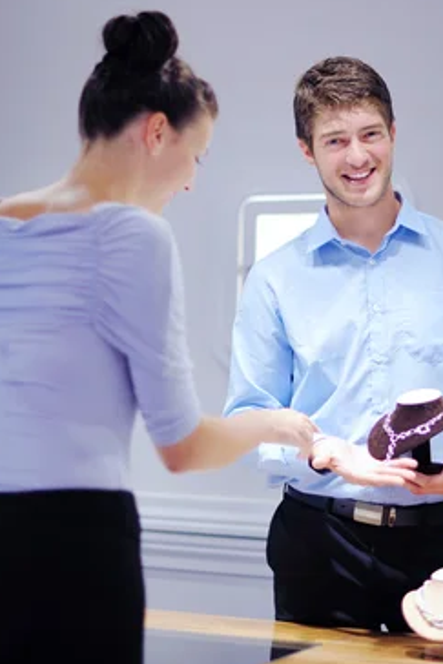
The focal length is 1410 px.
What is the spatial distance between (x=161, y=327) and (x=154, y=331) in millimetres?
12

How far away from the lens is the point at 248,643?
246cm

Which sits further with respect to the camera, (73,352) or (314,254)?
(314,254)

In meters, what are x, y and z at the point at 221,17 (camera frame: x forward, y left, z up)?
(5.28, 0.00, 1.18)

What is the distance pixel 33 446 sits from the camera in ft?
5.78

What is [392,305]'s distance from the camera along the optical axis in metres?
3.24

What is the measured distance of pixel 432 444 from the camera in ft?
10.0

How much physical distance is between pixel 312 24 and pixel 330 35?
0.09 m

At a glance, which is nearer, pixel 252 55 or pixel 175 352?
pixel 175 352

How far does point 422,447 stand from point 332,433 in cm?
41

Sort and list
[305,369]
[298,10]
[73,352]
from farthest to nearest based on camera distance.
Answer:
[298,10] → [305,369] → [73,352]

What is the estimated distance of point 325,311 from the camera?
3.29 m

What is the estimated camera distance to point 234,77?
525cm

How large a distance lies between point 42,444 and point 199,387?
3420 mm

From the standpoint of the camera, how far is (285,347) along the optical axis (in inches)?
130

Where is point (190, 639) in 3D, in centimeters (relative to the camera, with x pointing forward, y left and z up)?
(238, 5, -52)

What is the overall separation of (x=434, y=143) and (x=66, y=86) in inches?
58.6

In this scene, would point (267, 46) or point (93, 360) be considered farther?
point (267, 46)

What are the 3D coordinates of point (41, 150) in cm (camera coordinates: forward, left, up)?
(551, 70, 71)

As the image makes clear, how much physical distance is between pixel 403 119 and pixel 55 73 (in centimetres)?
142

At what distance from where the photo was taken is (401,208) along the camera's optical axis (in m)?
3.35

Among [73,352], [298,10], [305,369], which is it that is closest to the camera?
[73,352]

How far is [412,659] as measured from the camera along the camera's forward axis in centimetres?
239
